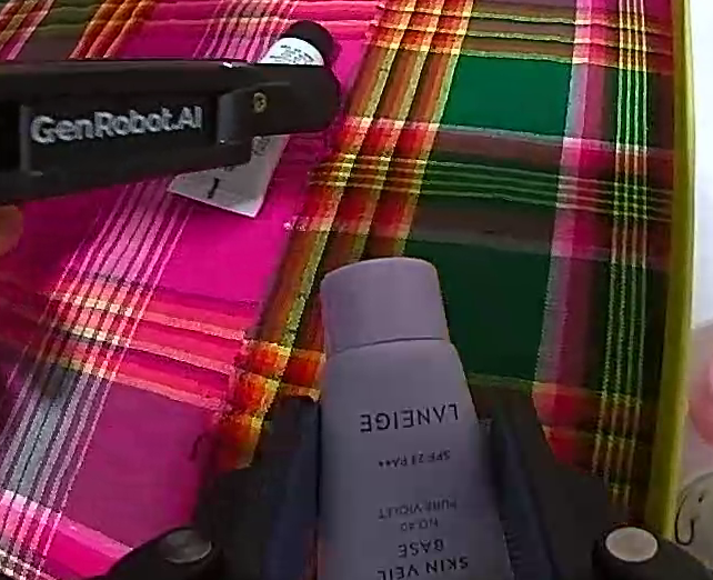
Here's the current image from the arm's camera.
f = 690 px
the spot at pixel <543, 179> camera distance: 0.178 m
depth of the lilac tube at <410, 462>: 0.114 m
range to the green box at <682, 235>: 0.130 m
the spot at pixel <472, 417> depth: 0.118 m
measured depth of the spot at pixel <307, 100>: 0.176 m
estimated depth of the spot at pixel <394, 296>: 0.122 m
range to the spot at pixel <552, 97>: 0.195 m
